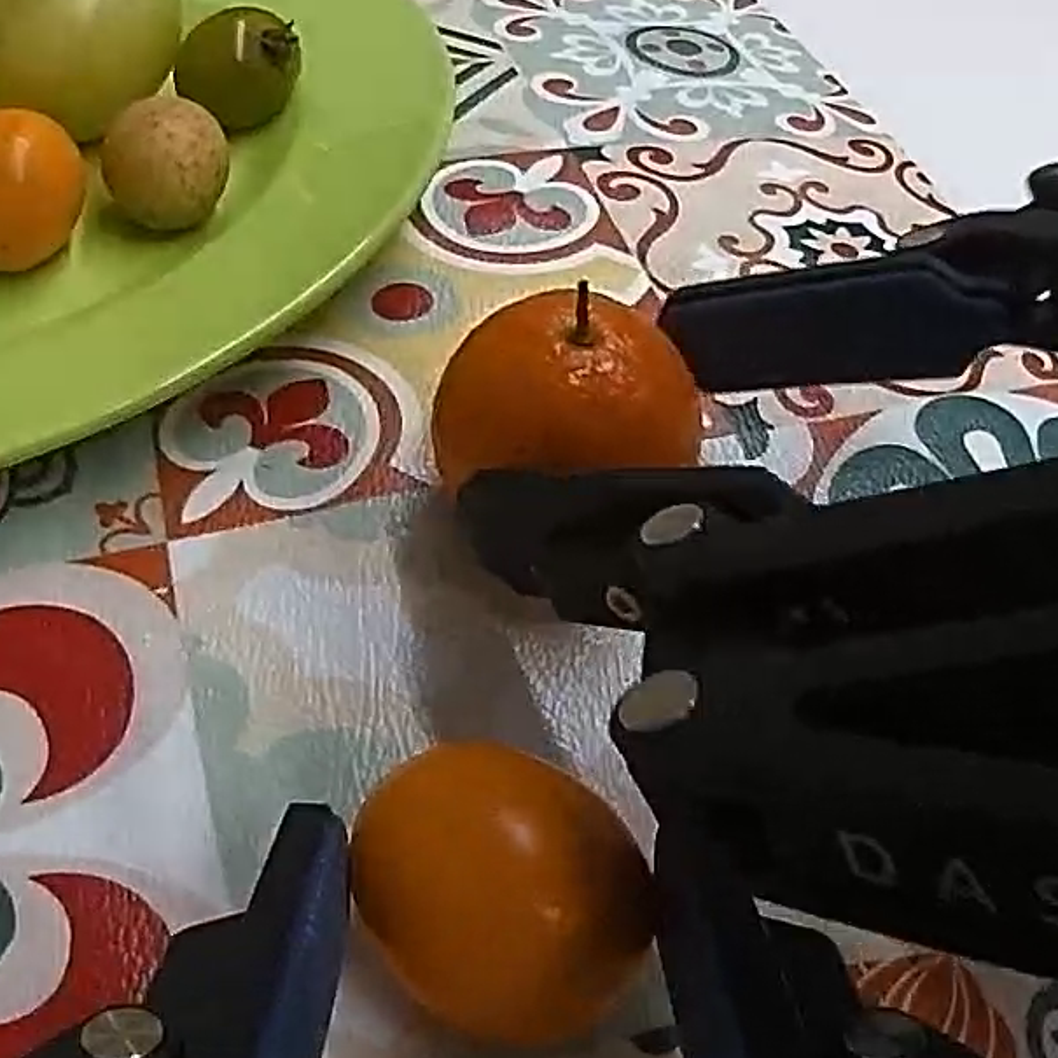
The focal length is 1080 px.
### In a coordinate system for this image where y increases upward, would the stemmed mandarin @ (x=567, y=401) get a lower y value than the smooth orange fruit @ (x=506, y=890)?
no

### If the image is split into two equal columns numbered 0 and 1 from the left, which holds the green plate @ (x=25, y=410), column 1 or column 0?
column 0

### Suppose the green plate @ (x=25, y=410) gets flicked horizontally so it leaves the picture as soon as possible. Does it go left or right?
left

